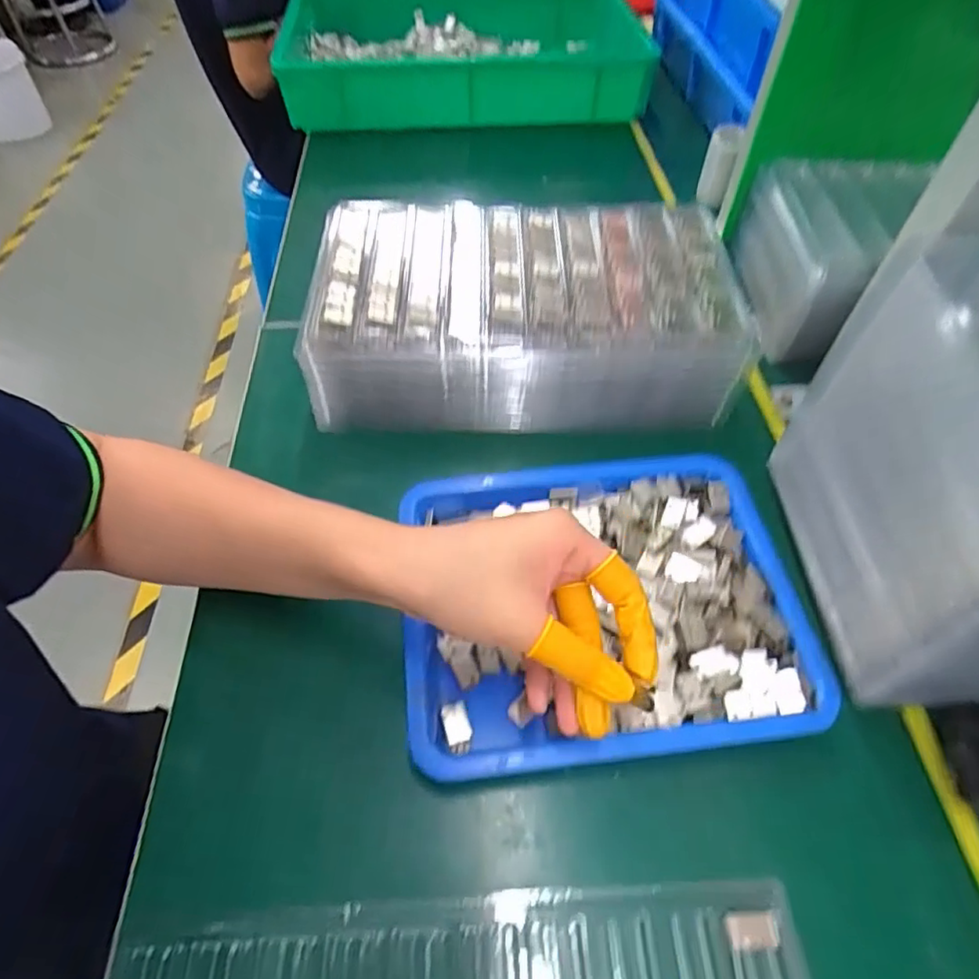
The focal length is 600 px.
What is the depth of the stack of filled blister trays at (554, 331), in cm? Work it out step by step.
Endpoints: (298, 331), (758, 337)
True size ≈ 35.1 cm
Size in pixels = √((758 - 298)² + (337 - 331)²) = 460 px
Distance = focal length · true size / size in pixels = 600 · 35.1 / 460 = 45.8 cm
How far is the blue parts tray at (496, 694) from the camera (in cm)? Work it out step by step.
Endpoints: (404, 680), (838, 680)
True size ≈ 25.2 cm
Size in pixels = 838 - 404 = 434 px
Distance = focal length · true size / size in pixels = 600 · 25.2 / 434 = 34.8 cm
